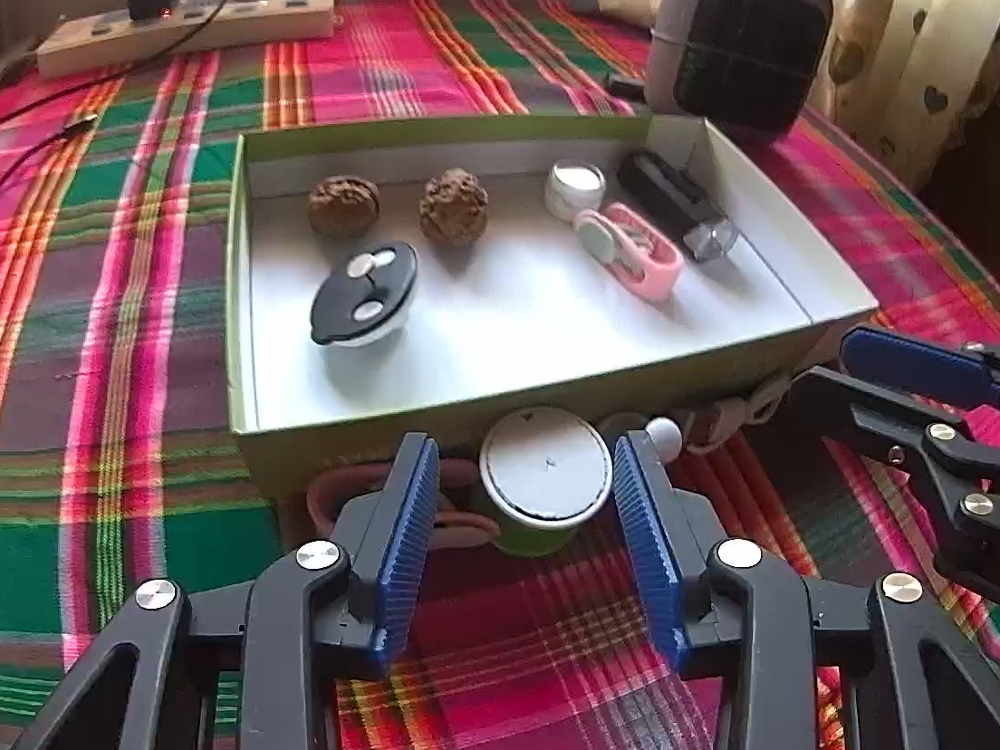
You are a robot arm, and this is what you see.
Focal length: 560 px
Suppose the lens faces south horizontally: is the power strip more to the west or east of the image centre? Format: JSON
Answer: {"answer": "east"}
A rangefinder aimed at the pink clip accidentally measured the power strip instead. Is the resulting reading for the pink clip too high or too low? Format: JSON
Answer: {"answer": "too high"}
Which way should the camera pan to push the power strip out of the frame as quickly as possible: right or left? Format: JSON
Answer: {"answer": "right"}
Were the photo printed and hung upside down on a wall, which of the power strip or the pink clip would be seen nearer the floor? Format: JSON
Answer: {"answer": "the power strip"}
